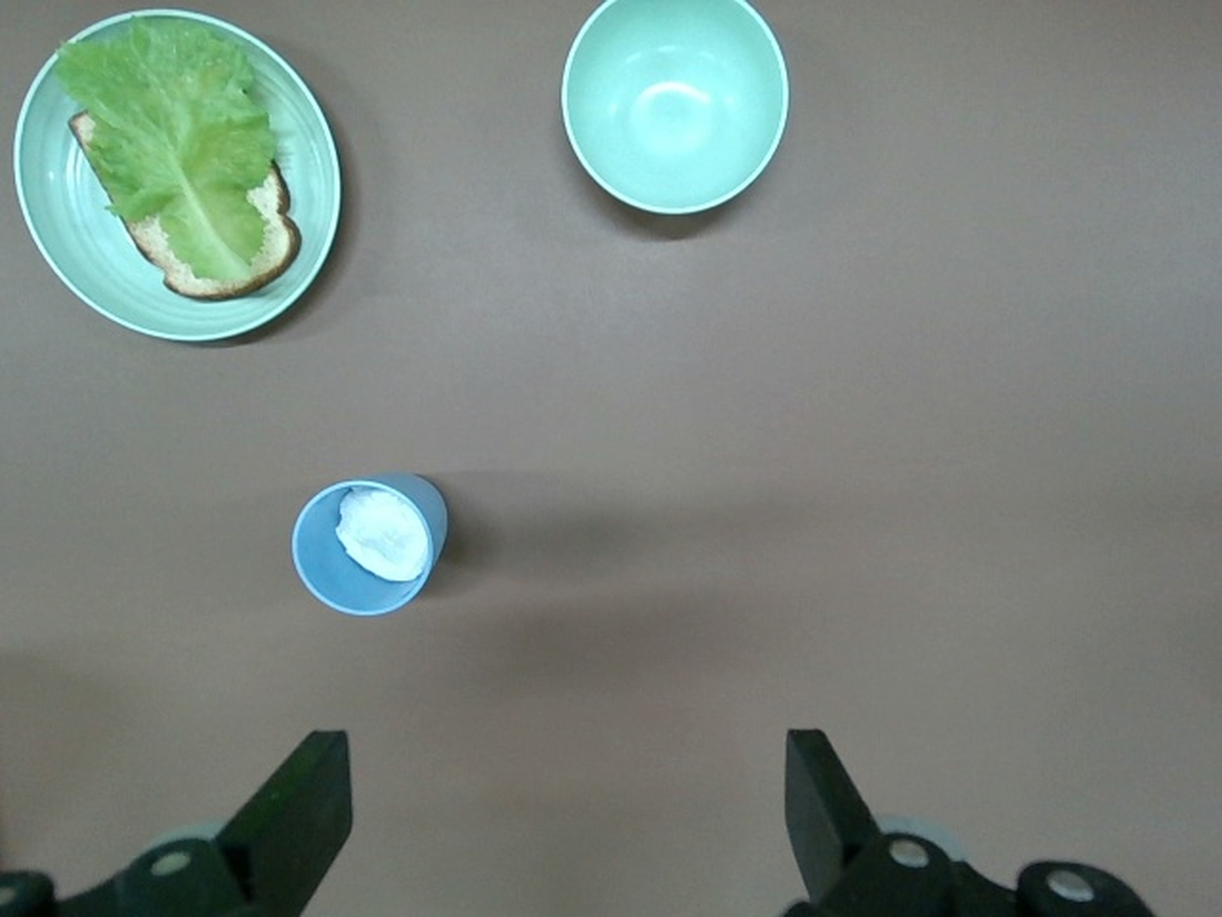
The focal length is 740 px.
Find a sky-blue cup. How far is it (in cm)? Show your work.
Position in the image: (340, 583)
Endpoints: (293, 543), (442, 543)
Apparent size = 442 - 293 = 149 px
Actual size ≈ 8.7 cm
Depth = focal length * actual size / apparent size = 740 * 8.7 / 149 = 43.2 cm
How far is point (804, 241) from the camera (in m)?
0.507
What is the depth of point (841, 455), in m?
0.530
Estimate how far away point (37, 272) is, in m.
0.493
